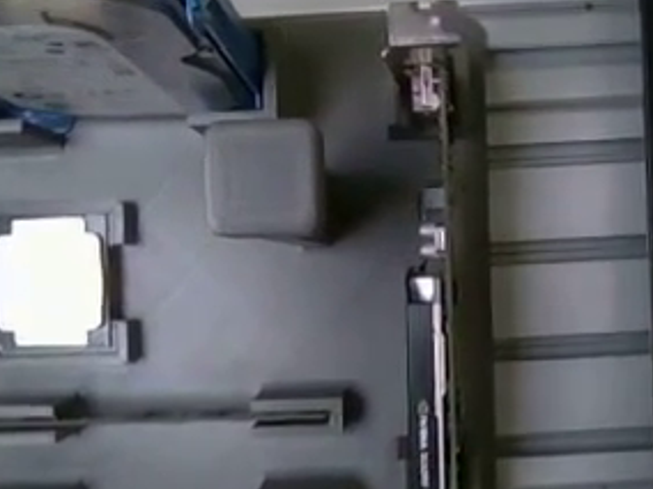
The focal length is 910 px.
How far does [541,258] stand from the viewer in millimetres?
364

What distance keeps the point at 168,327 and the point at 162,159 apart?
0.220 feet

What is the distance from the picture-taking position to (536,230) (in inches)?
14.32

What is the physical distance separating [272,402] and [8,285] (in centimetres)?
11.3

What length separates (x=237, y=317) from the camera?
36.7 centimetres

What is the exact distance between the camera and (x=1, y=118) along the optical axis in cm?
34.9

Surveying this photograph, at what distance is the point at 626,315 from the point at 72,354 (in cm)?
22.1

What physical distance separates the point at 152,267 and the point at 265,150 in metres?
0.156

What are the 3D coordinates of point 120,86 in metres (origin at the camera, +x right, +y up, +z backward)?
(-0.070, 0.054, -0.318)

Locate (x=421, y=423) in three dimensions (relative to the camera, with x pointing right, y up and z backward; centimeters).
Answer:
(3.1, -5.8, -28.9)

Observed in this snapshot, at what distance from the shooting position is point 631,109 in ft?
1.184

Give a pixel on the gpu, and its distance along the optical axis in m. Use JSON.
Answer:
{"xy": [435, 317], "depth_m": 0.288}

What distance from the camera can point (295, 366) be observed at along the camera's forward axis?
365mm

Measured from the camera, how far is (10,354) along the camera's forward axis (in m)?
0.364

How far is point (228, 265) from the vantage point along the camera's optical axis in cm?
36.8

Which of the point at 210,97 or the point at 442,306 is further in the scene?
the point at 210,97

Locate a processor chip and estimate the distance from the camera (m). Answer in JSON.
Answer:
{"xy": [49, 283], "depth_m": 0.360}

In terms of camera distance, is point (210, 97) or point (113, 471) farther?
point (113, 471)

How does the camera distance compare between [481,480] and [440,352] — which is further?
[481,480]
